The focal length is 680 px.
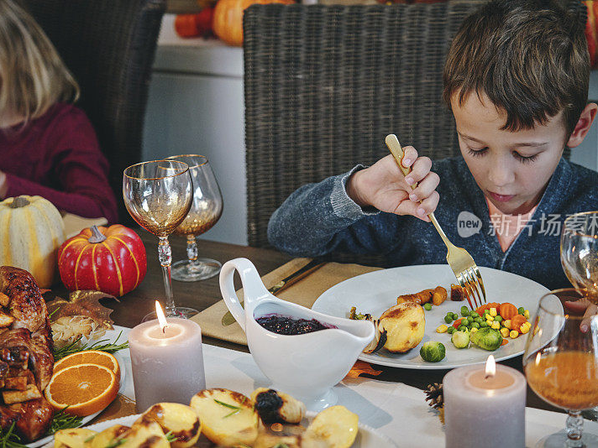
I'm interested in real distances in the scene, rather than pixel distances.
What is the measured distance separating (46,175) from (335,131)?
0.96m

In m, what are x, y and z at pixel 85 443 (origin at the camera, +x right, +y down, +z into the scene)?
(-0.20, 0.21, 0.64)

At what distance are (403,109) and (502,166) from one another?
17.1 inches

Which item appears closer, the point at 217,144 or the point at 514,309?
the point at 514,309

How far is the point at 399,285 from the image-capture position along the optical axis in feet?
3.71

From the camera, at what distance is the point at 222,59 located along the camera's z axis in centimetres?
255

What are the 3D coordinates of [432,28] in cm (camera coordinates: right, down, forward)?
(29, -43, 148)

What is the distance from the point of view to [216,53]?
2555mm

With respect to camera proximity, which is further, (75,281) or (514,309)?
(75,281)

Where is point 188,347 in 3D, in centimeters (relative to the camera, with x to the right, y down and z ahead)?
(-12, 14, 76)

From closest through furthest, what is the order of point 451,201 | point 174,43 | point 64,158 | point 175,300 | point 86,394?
point 86,394, point 175,300, point 451,201, point 64,158, point 174,43

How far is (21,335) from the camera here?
0.77 m

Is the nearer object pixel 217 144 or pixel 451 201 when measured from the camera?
pixel 451 201

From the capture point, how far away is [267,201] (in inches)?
66.1

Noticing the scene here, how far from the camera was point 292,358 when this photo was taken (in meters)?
0.74

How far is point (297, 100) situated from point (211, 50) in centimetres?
106

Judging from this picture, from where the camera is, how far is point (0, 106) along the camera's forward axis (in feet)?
6.68

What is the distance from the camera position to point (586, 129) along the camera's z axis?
128cm

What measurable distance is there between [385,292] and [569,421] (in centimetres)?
47

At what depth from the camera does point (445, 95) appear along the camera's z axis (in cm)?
126

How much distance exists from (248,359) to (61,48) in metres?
1.61

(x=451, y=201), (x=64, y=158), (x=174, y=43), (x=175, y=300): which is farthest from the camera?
(x=174, y=43)

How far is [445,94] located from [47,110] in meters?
1.32
